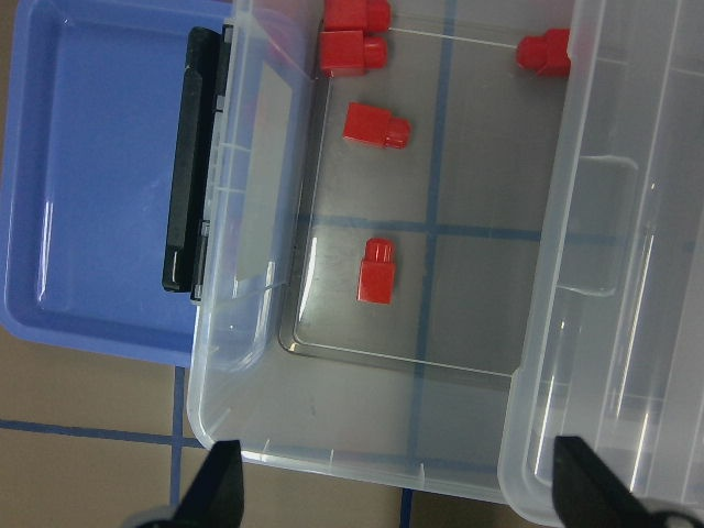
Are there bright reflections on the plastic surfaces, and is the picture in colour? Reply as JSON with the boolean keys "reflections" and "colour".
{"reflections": true, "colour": true}
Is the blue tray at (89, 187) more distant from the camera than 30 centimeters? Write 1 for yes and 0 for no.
1
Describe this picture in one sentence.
Seen from above, a clear plastic container with a few small red blocks in it sits beside a blue tray on a tan surface marked with dark blue lines.
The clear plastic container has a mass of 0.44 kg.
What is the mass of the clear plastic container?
The clear plastic container has a mass of 0.44 kg.
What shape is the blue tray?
The blue tray is rectangular with rounded corners.
